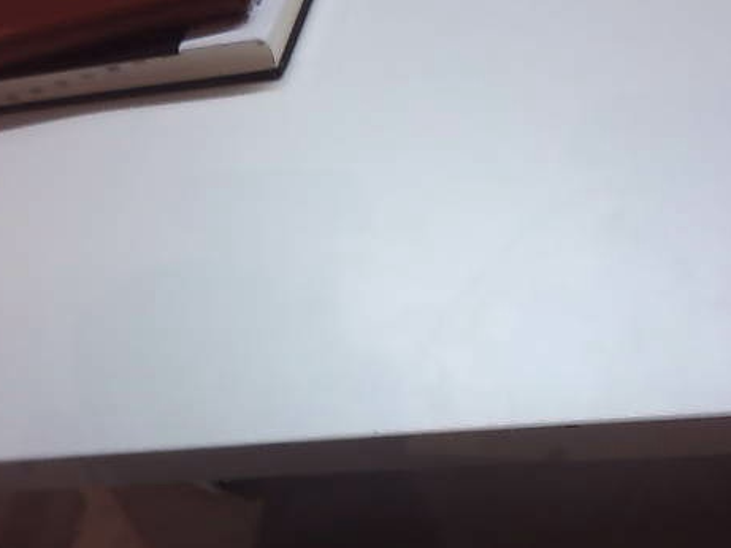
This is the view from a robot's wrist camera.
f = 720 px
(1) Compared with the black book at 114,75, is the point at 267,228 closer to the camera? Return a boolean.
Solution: True
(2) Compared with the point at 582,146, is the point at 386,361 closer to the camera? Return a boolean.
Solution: True
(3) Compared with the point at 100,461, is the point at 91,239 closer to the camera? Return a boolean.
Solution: False
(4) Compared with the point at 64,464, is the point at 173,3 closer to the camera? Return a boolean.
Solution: False
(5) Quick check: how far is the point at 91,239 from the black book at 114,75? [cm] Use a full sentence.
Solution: Measured point to point, the point at 91,239 and the black book at 114,75 are 12.0 cm apart.
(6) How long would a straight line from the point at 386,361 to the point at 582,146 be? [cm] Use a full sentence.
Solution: The straight-line distance between the point at 386,361 and the point at 582,146 is 12.4 cm.
